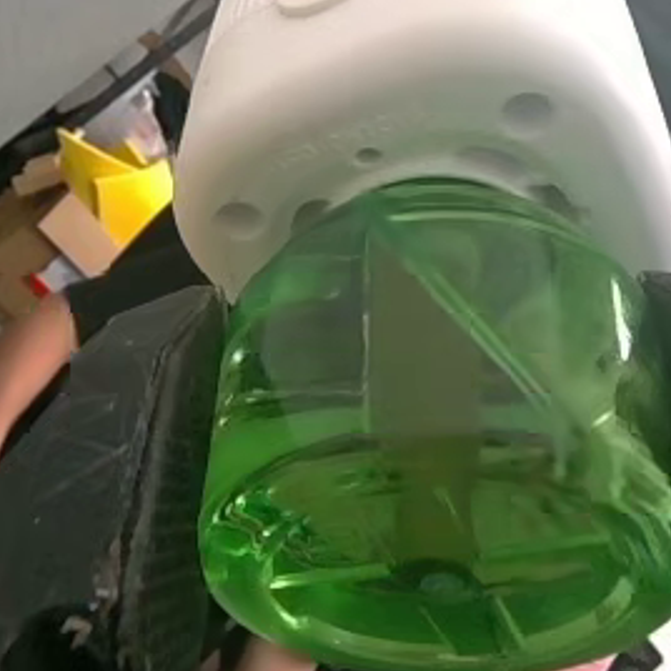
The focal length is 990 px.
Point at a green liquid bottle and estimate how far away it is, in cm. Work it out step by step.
Location: (441, 496)
Endpoints: (216, 428), (667, 428)
Size in the image = 667 - 216 = 451 px
Actual size ~ 3.8 cm
Depth = focal length * actual size / size in the image = 990 * 3.8 / 451 = 8.3 cm
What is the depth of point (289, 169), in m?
0.100
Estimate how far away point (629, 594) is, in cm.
8.6
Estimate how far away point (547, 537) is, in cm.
8.2
